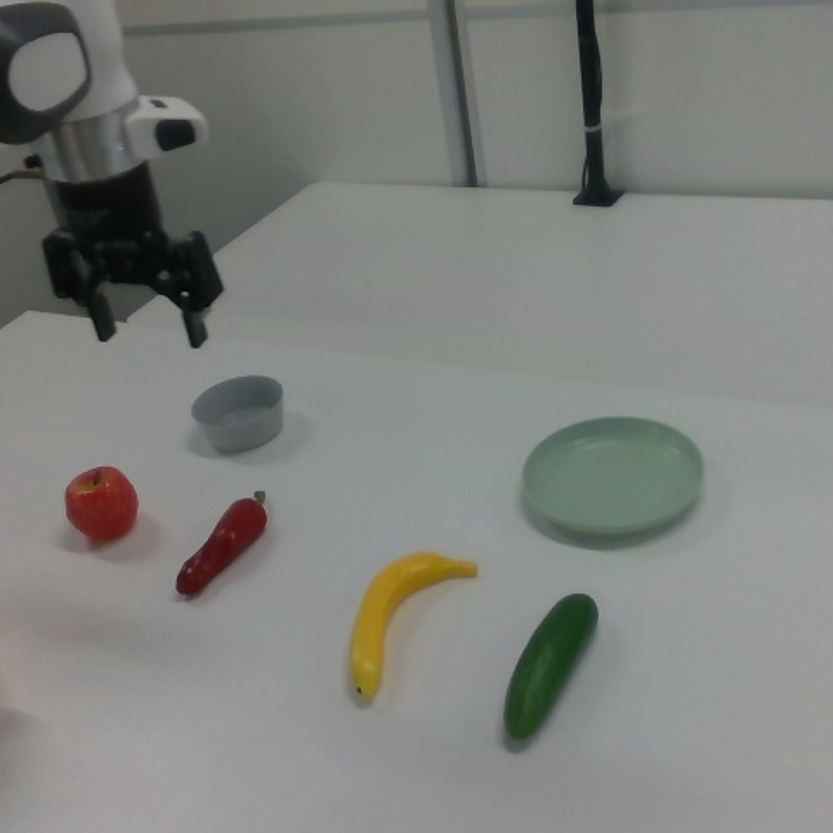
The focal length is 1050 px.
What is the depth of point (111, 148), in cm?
80.9
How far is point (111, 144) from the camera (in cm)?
80.8
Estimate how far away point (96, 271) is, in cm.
89.9
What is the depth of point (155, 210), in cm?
87.1
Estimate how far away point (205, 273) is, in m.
0.890
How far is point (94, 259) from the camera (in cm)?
89.8
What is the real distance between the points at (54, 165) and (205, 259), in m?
0.140
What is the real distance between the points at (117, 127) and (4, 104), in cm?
11.9
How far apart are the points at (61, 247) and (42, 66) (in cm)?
22.3
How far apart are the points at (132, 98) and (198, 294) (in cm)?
16.4
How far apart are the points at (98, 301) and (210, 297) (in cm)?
11.9
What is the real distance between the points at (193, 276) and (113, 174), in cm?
10.3
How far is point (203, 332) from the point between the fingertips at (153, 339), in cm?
5.8
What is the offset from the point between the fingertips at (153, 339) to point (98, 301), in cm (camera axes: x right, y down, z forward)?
-4.7, -3.3, -1.0
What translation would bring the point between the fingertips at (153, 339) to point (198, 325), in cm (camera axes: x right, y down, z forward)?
4.8, -1.0, -3.2
